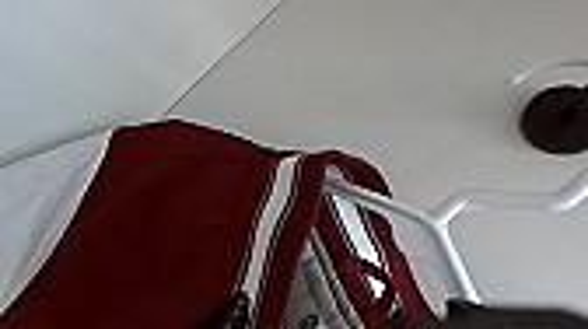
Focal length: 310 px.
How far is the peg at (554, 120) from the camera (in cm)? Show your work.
Actual span ≈ 4.1 cm
Edges: (554, 89), (554, 152)
Span in pixels = 152 − 89 = 63 px
Depth = focal length × actual span ÷ span in pixels = 310 × 4.1 ÷ 63 = 20.2 cm
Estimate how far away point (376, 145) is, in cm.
24.2
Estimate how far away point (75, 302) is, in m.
0.229
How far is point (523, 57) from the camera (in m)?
0.218
